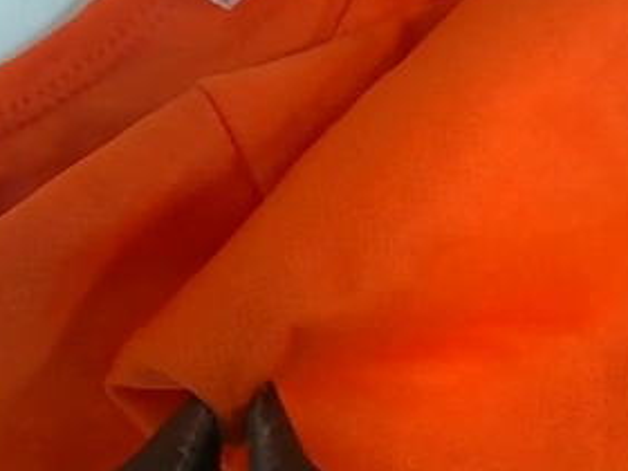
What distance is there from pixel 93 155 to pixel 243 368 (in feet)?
0.160

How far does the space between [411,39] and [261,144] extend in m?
0.044

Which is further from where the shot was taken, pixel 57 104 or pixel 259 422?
pixel 57 104

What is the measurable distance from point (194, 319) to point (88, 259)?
0.089ft

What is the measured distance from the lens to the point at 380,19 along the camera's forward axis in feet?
0.619

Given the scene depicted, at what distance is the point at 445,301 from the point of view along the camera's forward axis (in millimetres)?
164

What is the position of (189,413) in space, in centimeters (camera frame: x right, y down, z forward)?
(-1.8, 2.6, 12.5)

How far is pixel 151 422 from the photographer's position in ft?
0.506

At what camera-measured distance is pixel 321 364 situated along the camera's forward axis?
0.518 feet

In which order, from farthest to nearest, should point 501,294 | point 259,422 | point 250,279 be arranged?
point 501,294 > point 250,279 > point 259,422

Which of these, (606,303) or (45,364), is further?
(606,303)

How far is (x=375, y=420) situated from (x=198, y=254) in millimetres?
46

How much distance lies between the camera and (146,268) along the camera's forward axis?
0.543 ft

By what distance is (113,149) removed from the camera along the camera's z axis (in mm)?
160

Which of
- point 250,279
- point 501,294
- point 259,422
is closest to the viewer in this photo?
point 259,422

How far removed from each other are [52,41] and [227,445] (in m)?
0.093

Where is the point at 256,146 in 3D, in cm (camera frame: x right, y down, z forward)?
(-1.1, -1.6, 16.5)

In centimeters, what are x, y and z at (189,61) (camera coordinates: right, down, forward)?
(-2.6, -3.6, 18.3)

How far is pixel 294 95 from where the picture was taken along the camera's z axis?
0.561 feet

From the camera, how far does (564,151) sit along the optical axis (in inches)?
6.80

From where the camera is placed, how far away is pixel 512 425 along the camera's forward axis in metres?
0.173

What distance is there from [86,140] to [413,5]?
0.243 ft
